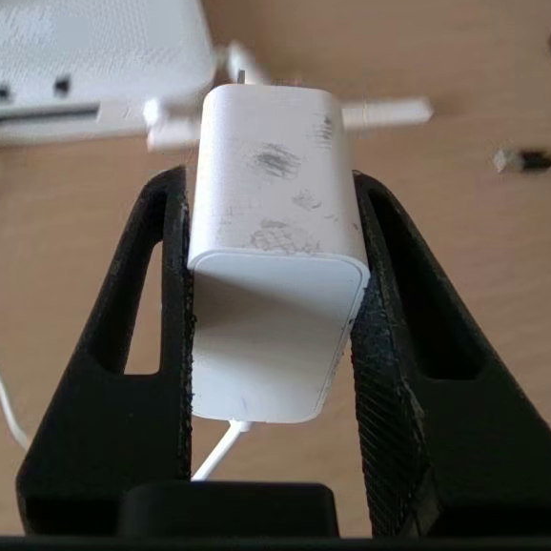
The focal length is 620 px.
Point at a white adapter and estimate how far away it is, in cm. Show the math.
Position in the image: (279, 268)
Opposite edges: (189, 254), (365, 254)
Apparent size = 365 - 189 = 176 px
True size ≈ 2.6 cm
Depth = focal length · true size / apparent size = 620 · 2.6 / 176 = 9.2 cm
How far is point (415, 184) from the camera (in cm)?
38.0
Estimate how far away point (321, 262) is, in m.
0.092
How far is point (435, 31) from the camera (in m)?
0.456
